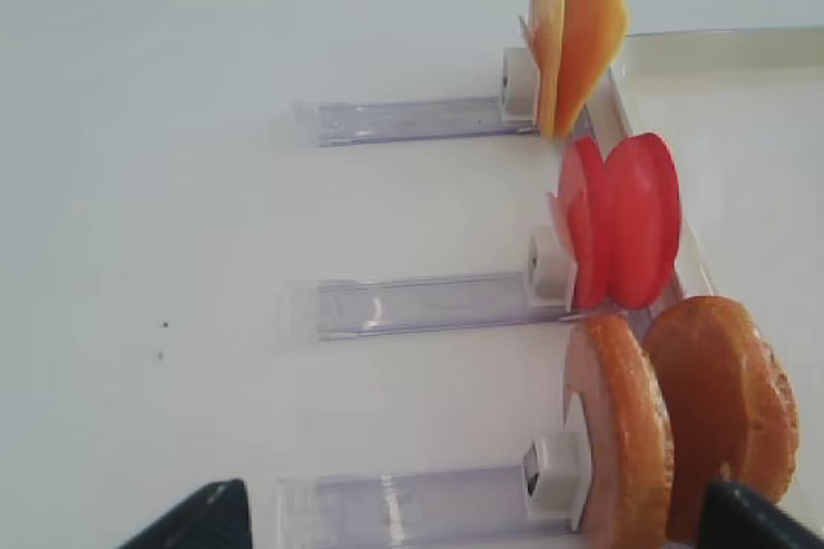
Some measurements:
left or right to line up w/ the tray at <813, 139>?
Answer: Right
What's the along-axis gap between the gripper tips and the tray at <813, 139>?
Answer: 0.384 metres
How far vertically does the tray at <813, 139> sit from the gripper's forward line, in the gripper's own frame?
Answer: Up: 0.011 metres
